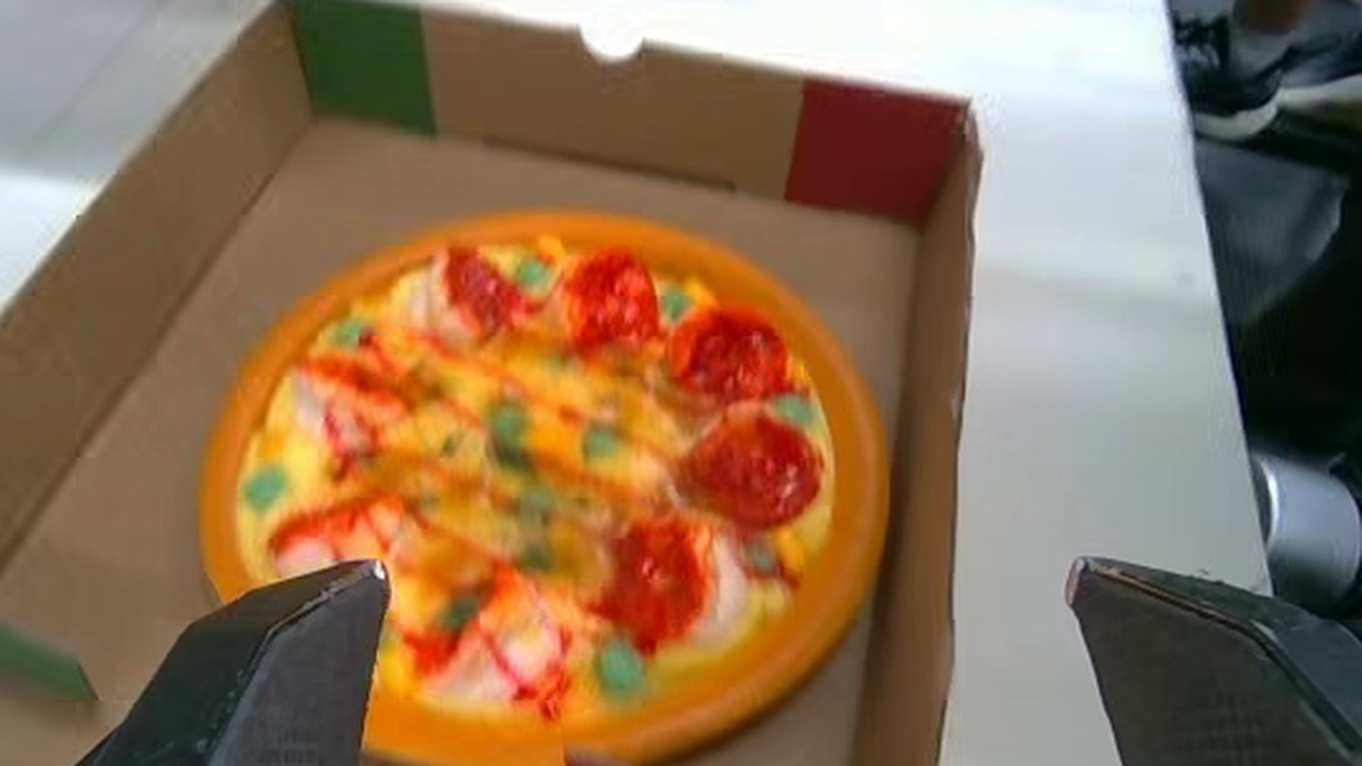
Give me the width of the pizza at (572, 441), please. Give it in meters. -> The breadth of the pizza at (572, 441) is about 0.146 m.
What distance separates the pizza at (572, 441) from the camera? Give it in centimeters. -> The pizza at (572, 441) sits 25.2 cm from the camera.
